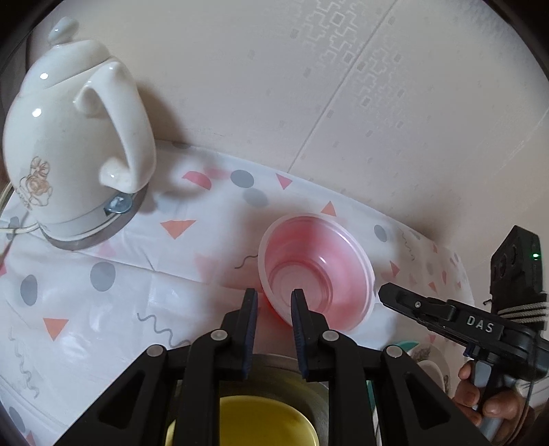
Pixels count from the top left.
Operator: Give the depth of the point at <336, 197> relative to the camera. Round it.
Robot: Approx. 31 centimetres.
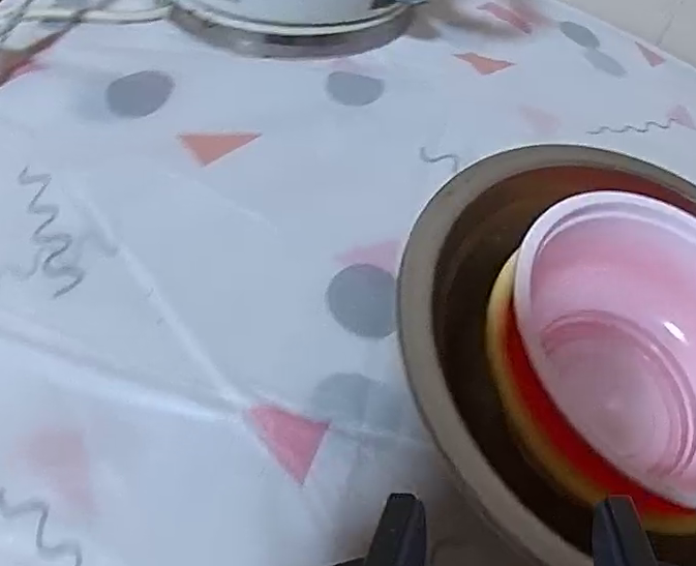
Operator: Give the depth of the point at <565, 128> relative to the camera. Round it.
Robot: Approx. 32 centimetres.
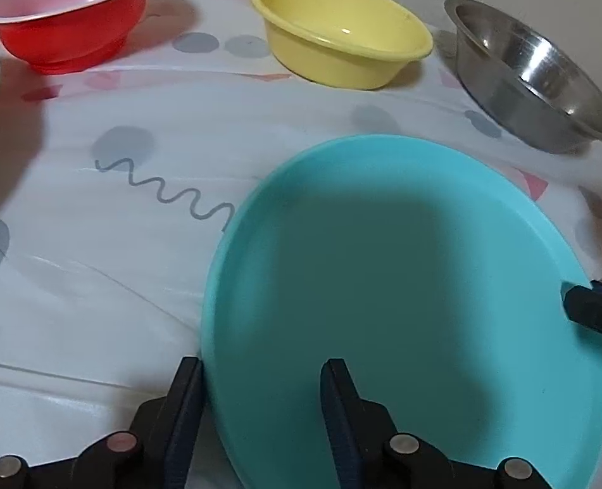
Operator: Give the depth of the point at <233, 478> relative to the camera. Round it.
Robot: Approx. 11 centimetres.
